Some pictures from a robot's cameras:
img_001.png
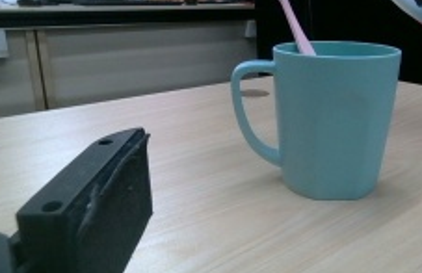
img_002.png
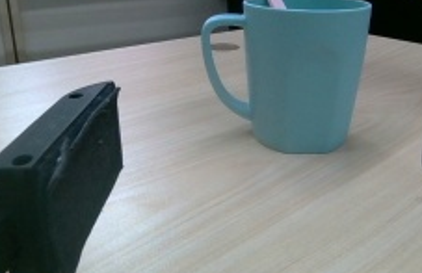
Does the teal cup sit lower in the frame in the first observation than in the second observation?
Yes
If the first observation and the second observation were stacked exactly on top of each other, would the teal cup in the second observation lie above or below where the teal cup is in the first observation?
Above
